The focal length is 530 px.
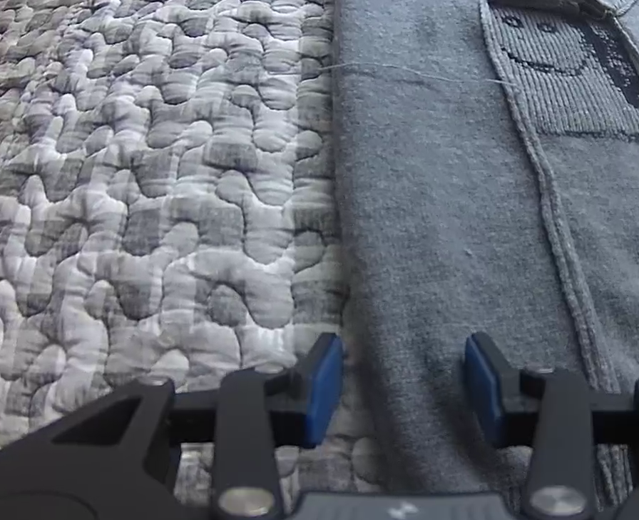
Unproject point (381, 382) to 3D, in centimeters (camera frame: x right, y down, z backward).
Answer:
(1.8, 3.8, -16.2)

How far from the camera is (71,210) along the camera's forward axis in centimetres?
20.0

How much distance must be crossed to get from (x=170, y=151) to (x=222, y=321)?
0.260 feet

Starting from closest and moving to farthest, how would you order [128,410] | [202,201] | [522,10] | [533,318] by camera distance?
[128,410] < [533,318] < [202,201] < [522,10]

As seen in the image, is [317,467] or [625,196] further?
[625,196]

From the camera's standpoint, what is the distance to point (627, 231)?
8.08 inches

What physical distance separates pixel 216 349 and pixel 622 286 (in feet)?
0.513

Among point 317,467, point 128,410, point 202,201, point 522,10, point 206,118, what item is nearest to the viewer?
point 128,410

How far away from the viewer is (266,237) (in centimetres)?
19.7

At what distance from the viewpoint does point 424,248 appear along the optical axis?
0.184 m

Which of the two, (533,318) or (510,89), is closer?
(533,318)

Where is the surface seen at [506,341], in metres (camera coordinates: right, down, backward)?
(0.063, 0.029, -0.173)

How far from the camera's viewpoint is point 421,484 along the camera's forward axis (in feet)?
0.474

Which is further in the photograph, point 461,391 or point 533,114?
point 533,114

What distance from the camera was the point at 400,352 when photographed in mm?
165

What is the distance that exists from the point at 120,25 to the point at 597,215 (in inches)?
10.37

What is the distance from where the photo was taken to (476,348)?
133 millimetres

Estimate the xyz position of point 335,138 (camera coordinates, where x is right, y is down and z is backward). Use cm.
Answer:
(0.6, -5.0, -21.7)

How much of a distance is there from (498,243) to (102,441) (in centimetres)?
15.6

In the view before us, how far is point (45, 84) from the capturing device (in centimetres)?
23.9

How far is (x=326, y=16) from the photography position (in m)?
0.273

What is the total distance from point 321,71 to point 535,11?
0.151 metres

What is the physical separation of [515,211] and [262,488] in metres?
0.167
